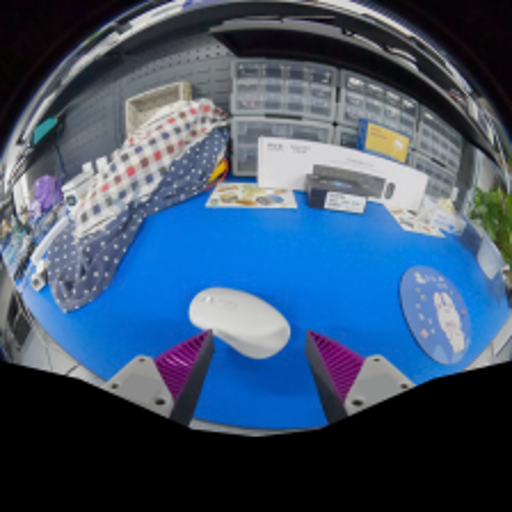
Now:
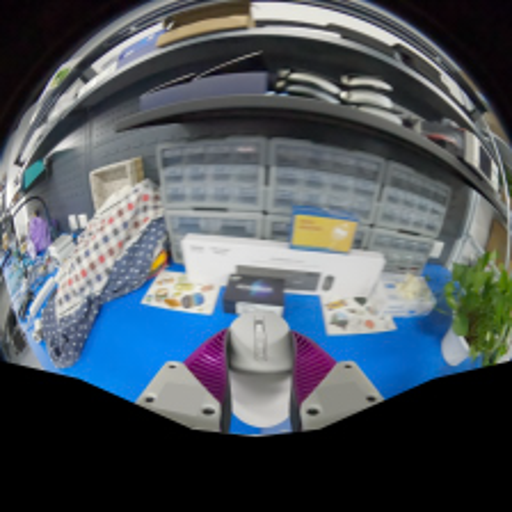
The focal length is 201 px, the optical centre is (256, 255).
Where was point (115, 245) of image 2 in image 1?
[175, 144]
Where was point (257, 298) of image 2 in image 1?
[343, 190]
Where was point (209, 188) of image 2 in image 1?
[284, 98]
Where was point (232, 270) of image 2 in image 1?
[308, 171]
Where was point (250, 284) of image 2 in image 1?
[331, 181]
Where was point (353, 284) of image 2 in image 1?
[407, 195]
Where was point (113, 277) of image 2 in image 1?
[167, 179]
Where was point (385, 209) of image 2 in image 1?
[421, 138]
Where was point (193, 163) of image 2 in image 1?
[268, 76]
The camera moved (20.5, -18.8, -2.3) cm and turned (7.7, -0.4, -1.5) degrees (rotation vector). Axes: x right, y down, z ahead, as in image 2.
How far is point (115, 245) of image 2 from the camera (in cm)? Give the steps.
Match in image 1: (175, 144)
Lens distortion: too large to triangulate
Estimated depth: about 44.9 cm
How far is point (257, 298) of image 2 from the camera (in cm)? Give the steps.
Match in image 1: (343, 190)
Lens distortion: too large to triangulate
Estimated depth: about 45.4 cm
